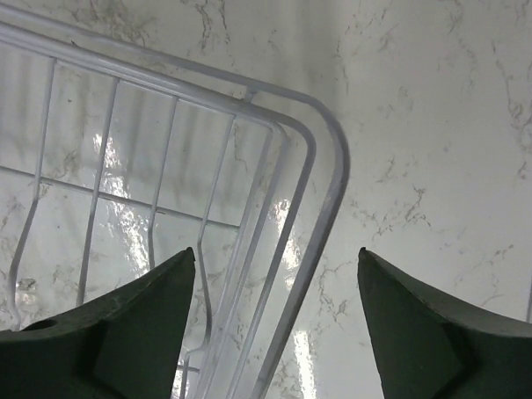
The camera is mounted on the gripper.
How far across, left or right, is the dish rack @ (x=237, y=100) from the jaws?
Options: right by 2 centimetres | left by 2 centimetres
left by 2 centimetres
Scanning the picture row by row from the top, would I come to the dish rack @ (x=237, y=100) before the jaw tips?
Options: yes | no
yes
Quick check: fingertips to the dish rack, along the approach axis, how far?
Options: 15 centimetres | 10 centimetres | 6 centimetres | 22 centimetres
10 centimetres
